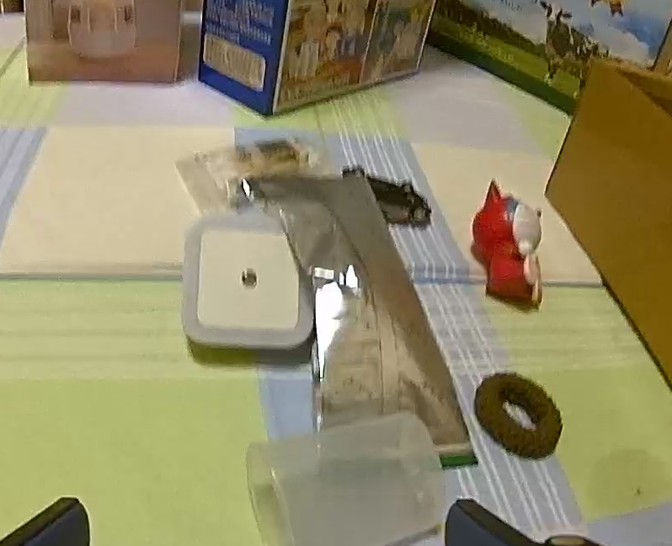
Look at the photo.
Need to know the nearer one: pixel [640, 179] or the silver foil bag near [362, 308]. silver foil bag near [362, 308]
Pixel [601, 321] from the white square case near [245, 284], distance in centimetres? 24.4
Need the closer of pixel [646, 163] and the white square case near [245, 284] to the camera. white square case near [245, 284]
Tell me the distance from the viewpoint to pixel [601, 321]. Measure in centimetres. 39.9
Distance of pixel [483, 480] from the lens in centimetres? 28.3
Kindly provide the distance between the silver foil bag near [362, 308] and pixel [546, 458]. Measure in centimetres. 12.4
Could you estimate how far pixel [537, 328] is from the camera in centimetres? 37.9
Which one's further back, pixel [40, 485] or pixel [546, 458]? pixel [546, 458]
